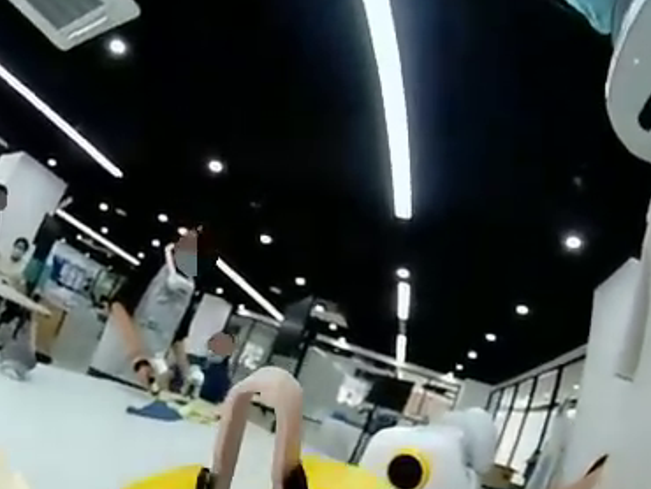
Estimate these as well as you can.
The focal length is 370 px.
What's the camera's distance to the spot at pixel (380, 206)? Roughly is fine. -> It's roughly 352 centimeters from the lens.
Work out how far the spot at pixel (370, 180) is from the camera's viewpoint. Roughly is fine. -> 324 centimeters.
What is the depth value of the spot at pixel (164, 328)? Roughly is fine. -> Somewhere near 157 centimeters.
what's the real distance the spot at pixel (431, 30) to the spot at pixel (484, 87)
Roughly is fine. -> Roughly 48 centimeters in a straight line.
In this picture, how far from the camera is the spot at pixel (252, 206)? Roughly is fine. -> Looks like 415 centimeters.
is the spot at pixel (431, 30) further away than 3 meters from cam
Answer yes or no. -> No
